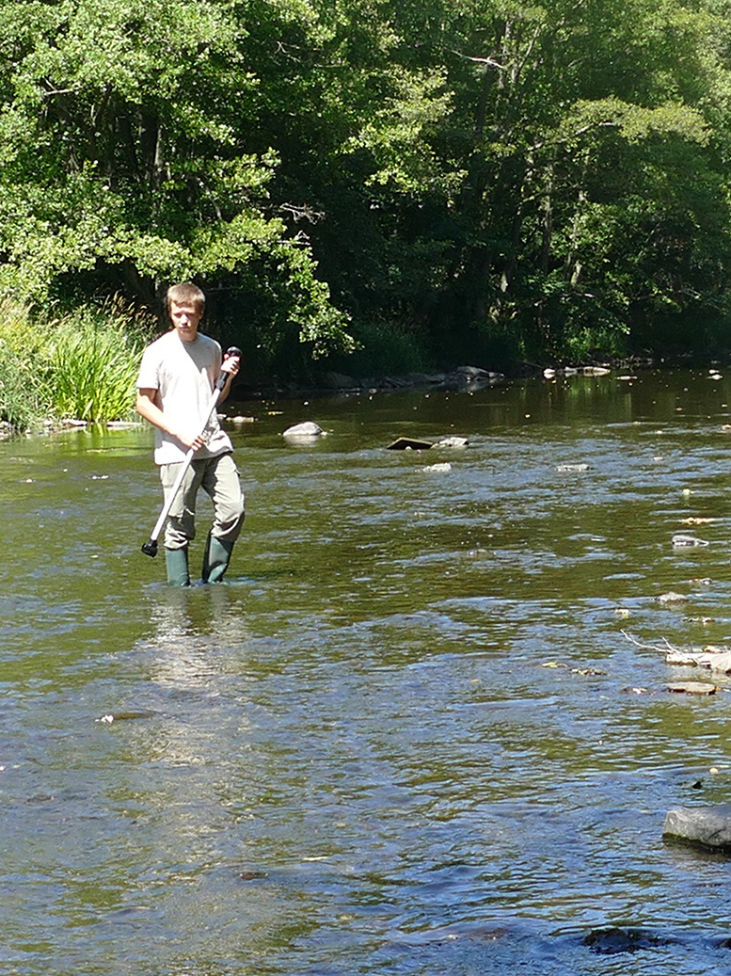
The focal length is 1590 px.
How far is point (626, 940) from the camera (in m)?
4.53
